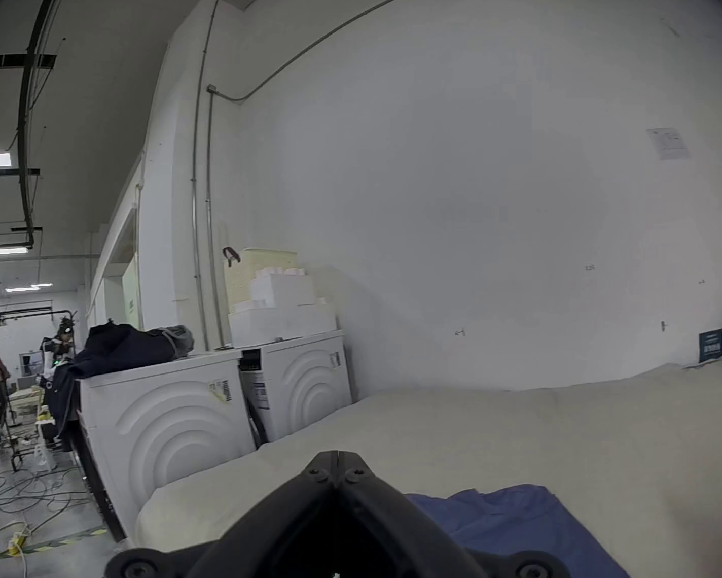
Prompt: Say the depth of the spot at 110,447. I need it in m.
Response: ~0.48 m

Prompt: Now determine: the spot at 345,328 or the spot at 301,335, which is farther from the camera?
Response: the spot at 345,328

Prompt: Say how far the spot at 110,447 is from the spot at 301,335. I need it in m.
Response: ~0.93 m

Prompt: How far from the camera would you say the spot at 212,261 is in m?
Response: ~1.86 m

